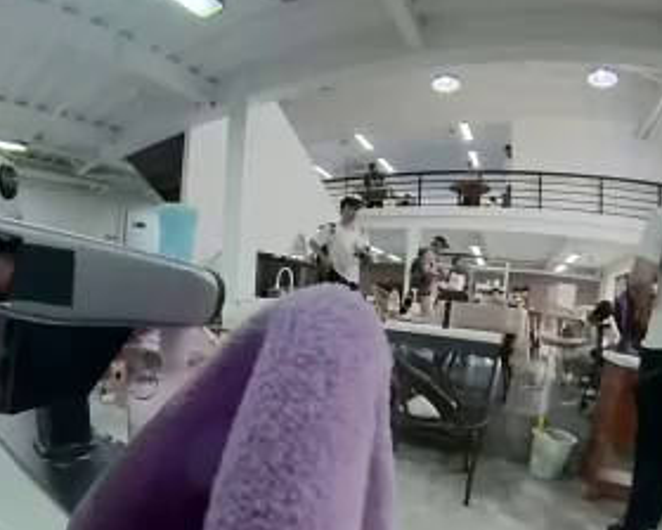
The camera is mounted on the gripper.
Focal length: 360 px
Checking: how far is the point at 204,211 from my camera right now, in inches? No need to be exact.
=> 151in
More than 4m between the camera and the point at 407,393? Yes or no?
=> no
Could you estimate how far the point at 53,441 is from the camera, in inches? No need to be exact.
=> 9in
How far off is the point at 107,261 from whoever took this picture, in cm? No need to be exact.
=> 11cm
